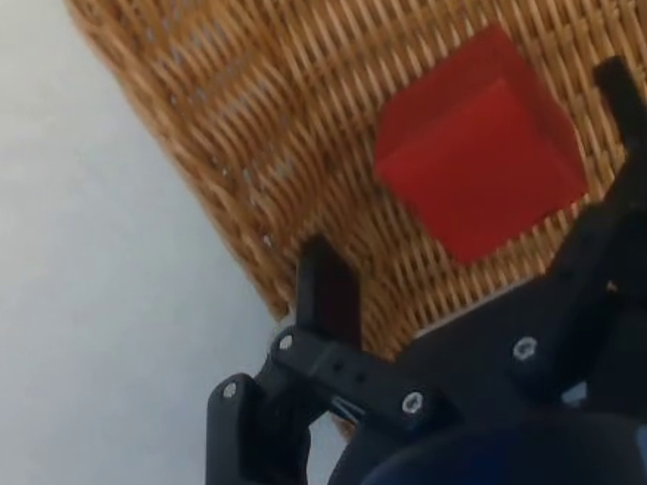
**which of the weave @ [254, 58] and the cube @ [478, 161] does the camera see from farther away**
The weave sits farther back.

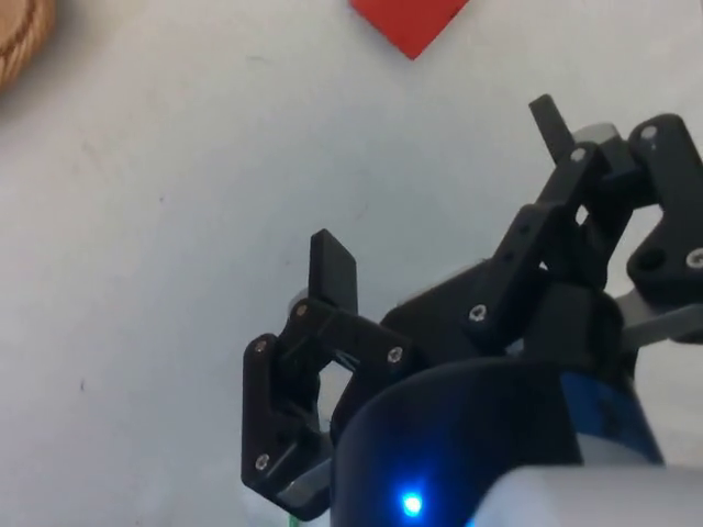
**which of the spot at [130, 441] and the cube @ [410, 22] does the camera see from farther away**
The spot at [130, 441] sits farther back.

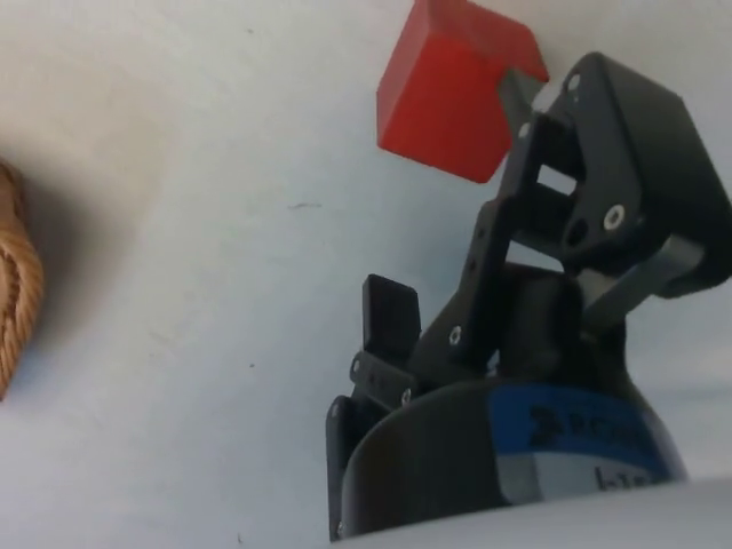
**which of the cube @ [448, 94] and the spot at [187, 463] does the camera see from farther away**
The spot at [187, 463] sits farther back.

